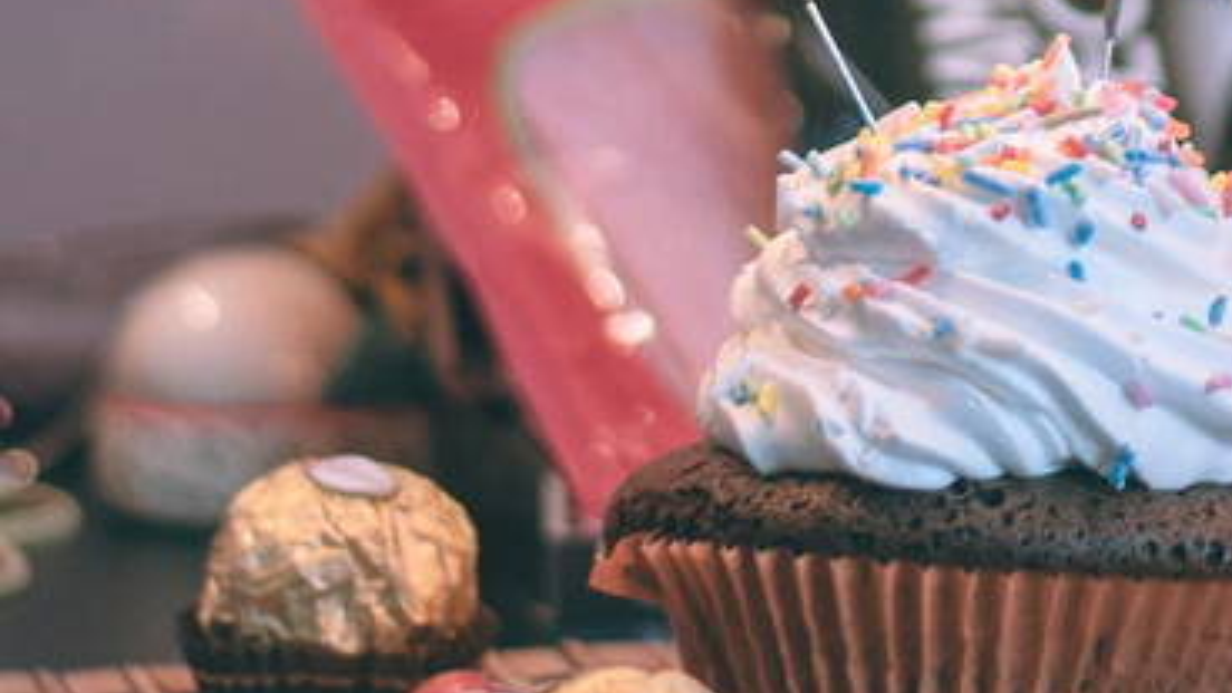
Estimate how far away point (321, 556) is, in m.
0.555
